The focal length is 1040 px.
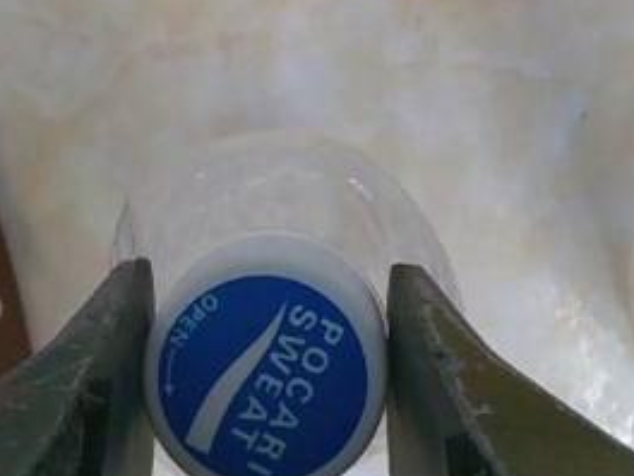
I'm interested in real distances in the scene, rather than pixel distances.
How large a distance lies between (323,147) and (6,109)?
0.344ft

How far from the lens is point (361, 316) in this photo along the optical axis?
0.125m

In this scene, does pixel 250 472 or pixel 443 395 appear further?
pixel 250 472

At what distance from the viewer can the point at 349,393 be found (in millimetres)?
125

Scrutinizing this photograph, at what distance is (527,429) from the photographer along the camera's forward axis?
0.293 ft

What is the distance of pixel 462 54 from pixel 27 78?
142mm

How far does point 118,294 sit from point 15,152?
0.227 metres

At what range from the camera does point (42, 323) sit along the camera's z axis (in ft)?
1.120

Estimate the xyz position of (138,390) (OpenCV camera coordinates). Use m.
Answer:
(-0.020, 0.017, 0.117)

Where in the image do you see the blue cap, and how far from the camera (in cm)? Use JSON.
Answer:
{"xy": [265, 385], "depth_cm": 12.5}

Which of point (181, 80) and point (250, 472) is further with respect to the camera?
point (181, 80)

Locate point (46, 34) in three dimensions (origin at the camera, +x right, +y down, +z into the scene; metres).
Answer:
(-0.089, -0.067, 0.335)

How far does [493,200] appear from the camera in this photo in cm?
33.7

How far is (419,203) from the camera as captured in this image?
33.7cm

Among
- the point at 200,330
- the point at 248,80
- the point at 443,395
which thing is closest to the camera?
the point at 443,395

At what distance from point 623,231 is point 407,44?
3.63 inches

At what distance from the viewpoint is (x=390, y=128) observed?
33.6 centimetres

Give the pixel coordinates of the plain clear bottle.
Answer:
(284,181)

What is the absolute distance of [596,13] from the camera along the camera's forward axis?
13.09 inches
